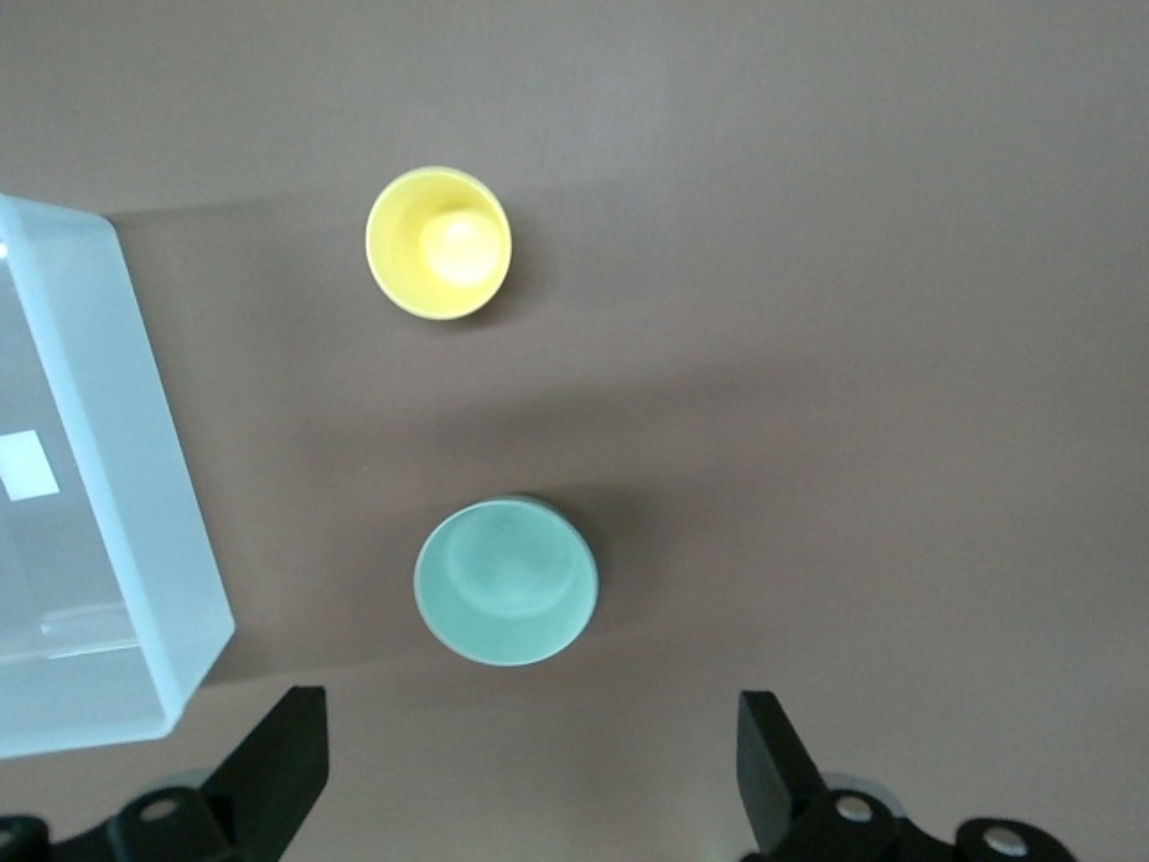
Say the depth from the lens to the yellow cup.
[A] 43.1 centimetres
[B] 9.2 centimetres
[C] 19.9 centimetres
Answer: [A]
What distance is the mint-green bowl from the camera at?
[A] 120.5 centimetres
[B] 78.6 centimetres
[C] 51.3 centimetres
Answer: [C]
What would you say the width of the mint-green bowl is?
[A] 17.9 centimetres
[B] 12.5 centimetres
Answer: [B]
